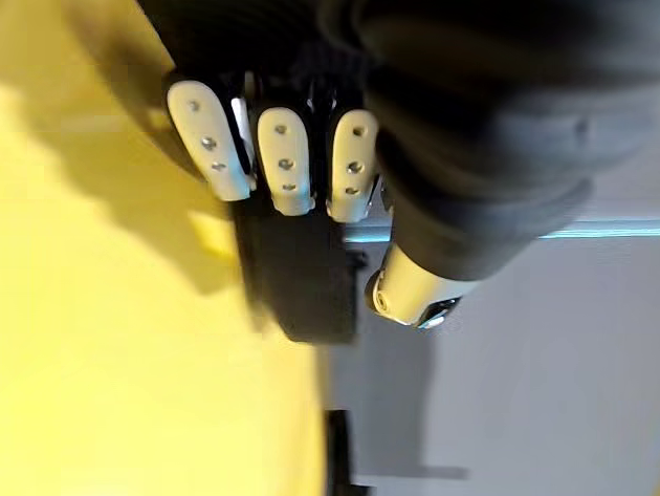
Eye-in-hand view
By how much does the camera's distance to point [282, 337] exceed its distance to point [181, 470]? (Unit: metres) 0.058 metres
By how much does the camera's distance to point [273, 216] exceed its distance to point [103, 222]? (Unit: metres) 0.041 metres
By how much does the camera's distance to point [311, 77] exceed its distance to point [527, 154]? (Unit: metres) 0.023 metres
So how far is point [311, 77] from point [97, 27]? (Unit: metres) 0.044 metres
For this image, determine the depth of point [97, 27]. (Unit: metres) 0.066 metres
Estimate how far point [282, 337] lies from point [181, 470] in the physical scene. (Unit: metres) 0.065 metres
